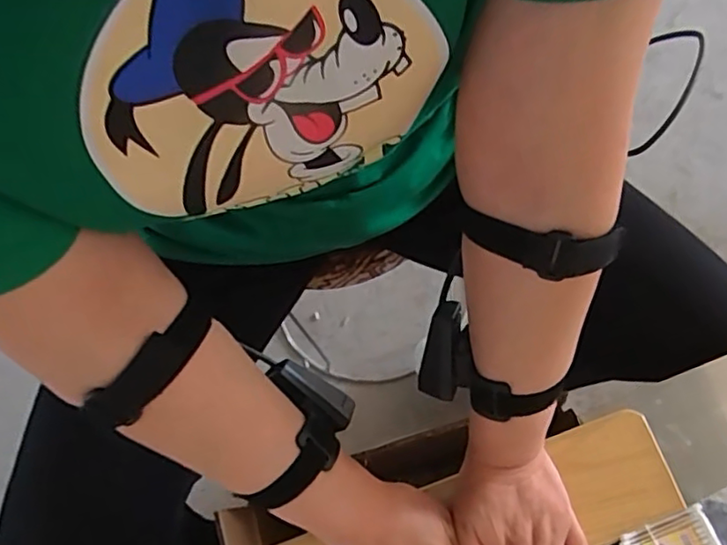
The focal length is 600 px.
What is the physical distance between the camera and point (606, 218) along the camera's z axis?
30.5 cm

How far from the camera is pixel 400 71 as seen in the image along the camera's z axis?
10.85 inches

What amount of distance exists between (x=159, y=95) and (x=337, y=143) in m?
0.09

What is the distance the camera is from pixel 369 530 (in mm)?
425

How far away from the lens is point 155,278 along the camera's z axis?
0.37 meters

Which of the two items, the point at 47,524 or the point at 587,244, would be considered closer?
the point at 587,244

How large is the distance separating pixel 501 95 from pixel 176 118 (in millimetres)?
139

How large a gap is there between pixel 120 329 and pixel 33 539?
1.079 ft

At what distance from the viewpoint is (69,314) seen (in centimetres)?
32.2

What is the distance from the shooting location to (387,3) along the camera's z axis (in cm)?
24.3

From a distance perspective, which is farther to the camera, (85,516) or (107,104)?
(85,516)

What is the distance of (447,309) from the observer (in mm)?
436

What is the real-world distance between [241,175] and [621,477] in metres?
0.40

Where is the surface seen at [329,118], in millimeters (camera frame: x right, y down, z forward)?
(-13, -69, 292)

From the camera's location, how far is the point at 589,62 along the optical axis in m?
0.25

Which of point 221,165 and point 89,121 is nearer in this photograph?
point 89,121

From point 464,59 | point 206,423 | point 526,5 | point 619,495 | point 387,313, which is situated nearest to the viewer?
point 526,5

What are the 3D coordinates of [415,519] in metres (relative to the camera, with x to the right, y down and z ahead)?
(0.041, 0.186, 0.434)

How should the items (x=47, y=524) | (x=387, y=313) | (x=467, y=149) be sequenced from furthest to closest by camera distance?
(x=387, y=313) → (x=47, y=524) → (x=467, y=149)

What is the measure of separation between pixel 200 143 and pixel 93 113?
0.135 ft

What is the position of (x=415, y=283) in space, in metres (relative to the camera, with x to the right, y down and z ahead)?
(0.103, 0.025, 1.111)

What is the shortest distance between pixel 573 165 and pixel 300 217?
235 mm

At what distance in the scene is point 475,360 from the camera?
1.310ft
